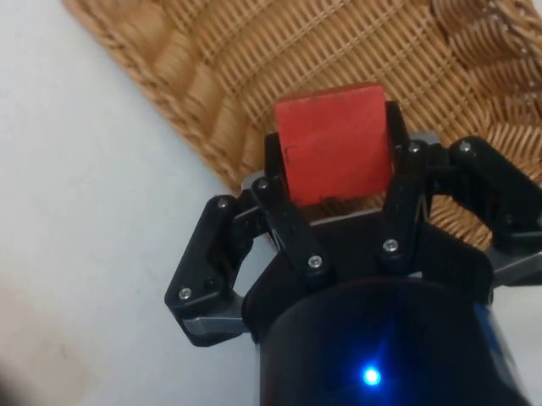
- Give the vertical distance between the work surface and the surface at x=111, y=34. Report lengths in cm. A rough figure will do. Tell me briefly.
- Its height is 6 cm.
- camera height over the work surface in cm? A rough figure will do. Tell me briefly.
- It's 35 cm up.
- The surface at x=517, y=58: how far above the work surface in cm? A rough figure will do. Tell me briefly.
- Its height is 5 cm.
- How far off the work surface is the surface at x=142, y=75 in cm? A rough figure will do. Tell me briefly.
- Its height is 7 cm.
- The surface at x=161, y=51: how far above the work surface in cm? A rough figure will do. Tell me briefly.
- It's 4 cm up.
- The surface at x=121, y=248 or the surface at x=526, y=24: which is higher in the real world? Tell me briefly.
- The surface at x=526, y=24 is higher.
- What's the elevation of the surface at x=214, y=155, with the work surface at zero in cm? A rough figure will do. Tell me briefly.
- It's 7 cm up.
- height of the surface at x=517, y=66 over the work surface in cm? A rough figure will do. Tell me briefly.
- It's 4 cm up.
